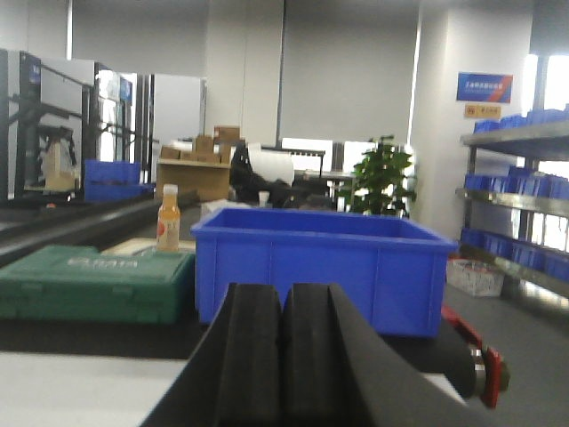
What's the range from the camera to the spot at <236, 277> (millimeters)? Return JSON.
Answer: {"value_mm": 791}
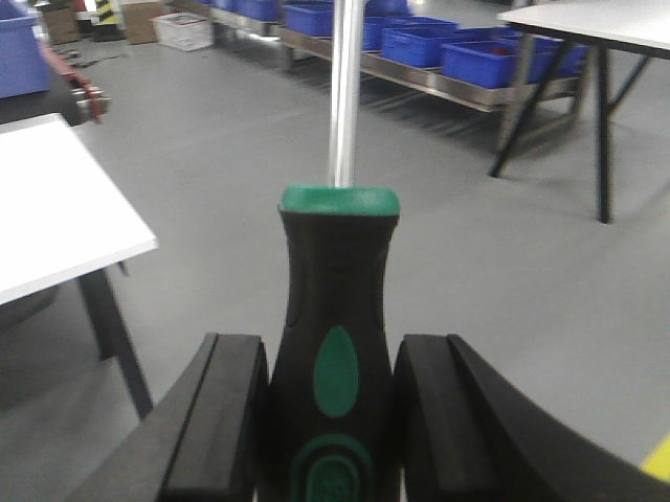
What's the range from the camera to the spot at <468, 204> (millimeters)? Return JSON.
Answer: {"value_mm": 2206}
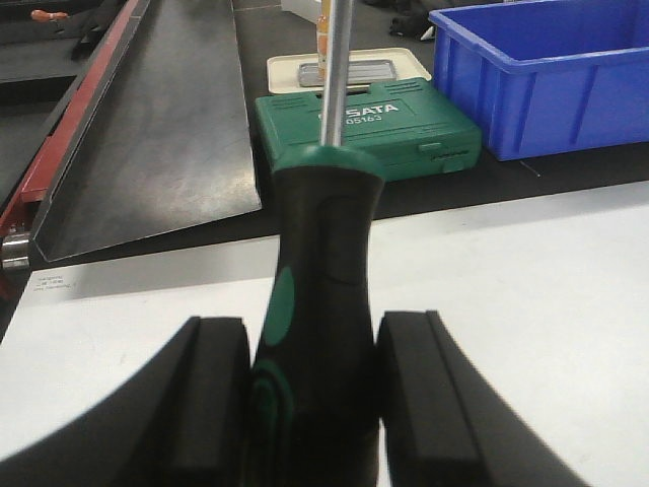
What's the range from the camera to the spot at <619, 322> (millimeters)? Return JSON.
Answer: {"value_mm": 600}
